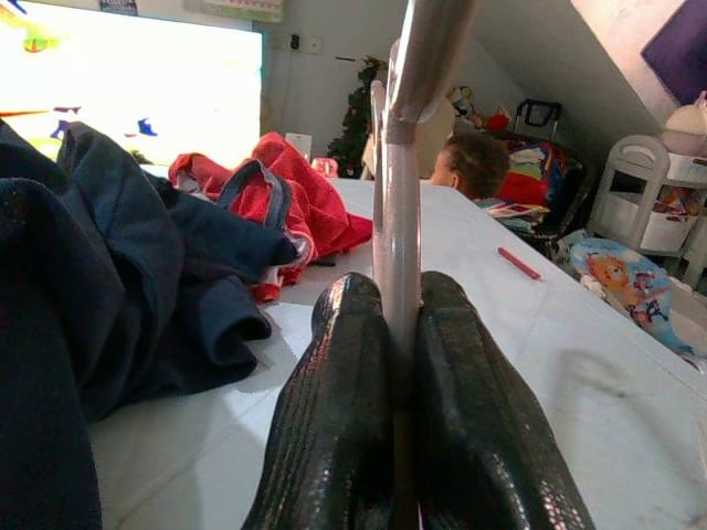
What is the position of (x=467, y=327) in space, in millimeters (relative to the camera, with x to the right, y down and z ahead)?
(18, 11, 72)

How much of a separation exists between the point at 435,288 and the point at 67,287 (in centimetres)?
15.9

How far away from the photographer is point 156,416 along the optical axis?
22.7cm

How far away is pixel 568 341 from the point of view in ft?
1.160

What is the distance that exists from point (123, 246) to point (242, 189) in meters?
0.156

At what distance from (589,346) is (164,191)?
1.116ft

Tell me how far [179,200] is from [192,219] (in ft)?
0.059

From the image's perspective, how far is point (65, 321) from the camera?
18.1cm

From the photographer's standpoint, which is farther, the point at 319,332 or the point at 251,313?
the point at 251,313

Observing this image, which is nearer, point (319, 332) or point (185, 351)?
point (319, 332)

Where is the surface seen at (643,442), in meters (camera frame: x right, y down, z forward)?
(0.167, 0.105, 0.259)

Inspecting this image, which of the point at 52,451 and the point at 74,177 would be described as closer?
the point at 52,451

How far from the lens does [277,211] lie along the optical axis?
358 millimetres

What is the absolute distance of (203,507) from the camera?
18.7cm

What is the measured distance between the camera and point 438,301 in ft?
0.261

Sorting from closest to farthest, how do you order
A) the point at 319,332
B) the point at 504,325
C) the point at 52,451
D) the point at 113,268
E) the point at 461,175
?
the point at 319,332
the point at 52,451
the point at 113,268
the point at 504,325
the point at 461,175

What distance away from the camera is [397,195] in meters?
0.086

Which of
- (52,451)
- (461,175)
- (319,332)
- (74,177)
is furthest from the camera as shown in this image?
(461,175)

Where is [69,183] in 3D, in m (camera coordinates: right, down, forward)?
(-0.160, -0.043, 0.251)

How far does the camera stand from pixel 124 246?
234mm

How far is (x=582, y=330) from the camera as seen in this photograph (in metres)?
0.374

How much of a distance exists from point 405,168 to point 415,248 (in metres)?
0.016
